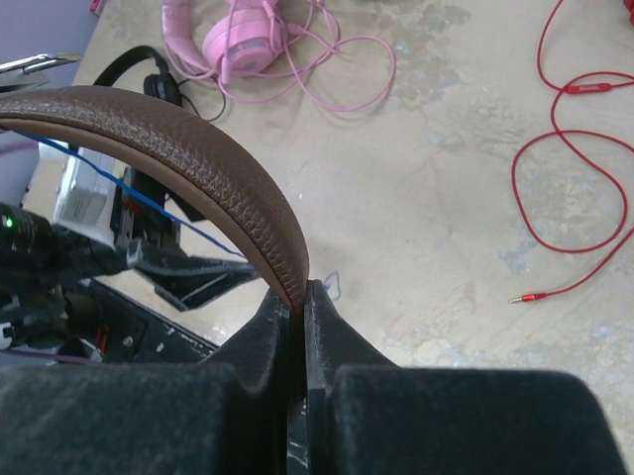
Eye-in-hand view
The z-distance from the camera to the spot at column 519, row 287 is 48.6 cm.
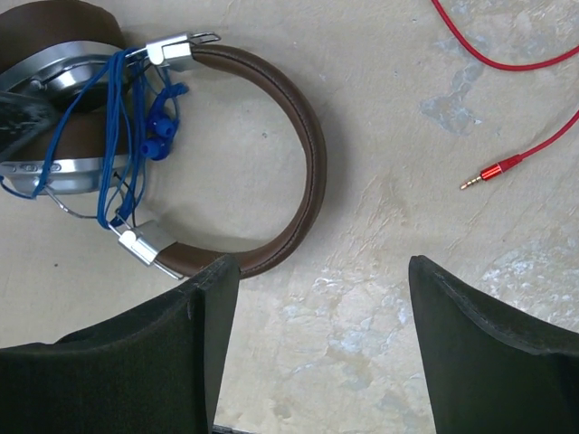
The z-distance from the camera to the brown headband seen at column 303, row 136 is 22.9 cm.
